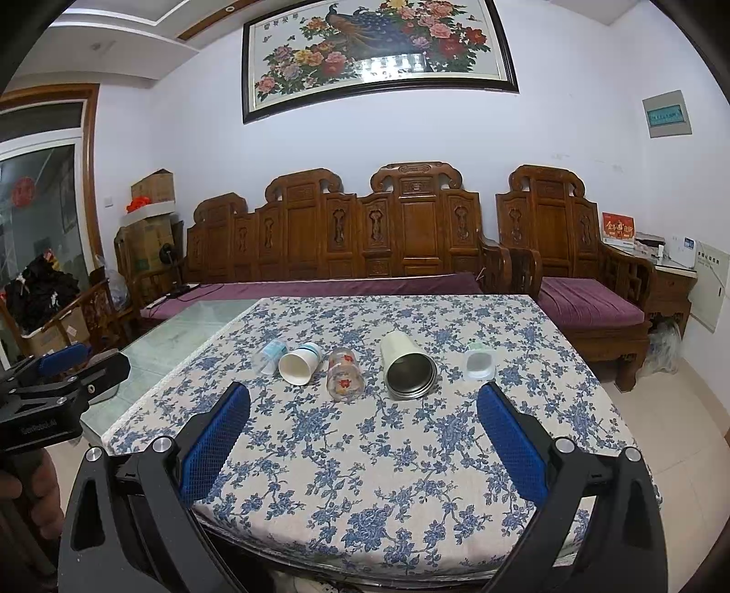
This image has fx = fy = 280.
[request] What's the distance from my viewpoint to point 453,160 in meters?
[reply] 1.39 m.
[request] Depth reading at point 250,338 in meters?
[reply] 0.73 m.
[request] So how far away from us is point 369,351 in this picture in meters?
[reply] 0.64 m.
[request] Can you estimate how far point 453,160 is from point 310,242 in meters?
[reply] 0.98 m.
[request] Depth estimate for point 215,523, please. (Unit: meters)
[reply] 0.26 m.
